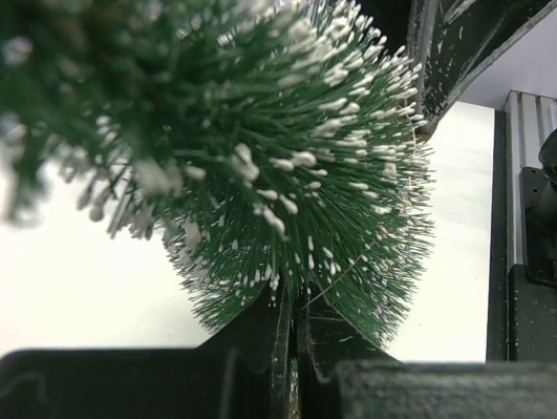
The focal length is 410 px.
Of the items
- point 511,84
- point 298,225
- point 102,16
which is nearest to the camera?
point 102,16

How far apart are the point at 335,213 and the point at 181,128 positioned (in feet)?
0.144

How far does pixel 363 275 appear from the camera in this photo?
0.120 metres

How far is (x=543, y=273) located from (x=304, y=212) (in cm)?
45.4

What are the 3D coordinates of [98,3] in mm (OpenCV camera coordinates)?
(-27, -31, 63)

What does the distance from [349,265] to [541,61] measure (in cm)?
73.1

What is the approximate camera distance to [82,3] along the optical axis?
0.062 metres

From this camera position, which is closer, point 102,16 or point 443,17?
point 102,16

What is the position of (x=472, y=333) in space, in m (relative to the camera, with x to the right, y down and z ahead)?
(0.198, 0.126, 0.405)

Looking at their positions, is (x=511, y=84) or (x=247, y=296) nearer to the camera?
(x=247, y=296)

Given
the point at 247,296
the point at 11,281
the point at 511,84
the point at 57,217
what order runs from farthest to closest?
the point at 511,84 → the point at 57,217 → the point at 11,281 → the point at 247,296

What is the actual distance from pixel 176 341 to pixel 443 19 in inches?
14.42

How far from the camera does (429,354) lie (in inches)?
15.36

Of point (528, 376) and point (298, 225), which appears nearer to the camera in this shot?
point (528, 376)

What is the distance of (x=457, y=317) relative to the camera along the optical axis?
1.370 feet

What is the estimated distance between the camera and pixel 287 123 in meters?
0.085

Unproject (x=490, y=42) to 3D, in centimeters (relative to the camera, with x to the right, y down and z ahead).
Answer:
(7.7, -6.0, 14.7)

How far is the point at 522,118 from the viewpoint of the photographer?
654 millimetres

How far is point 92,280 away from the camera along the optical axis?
1.486 feet

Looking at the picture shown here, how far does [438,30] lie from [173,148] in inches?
4.06

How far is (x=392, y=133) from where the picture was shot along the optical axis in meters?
0.104

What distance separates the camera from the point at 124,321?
41.9 centimetres

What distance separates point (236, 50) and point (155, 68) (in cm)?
1.5
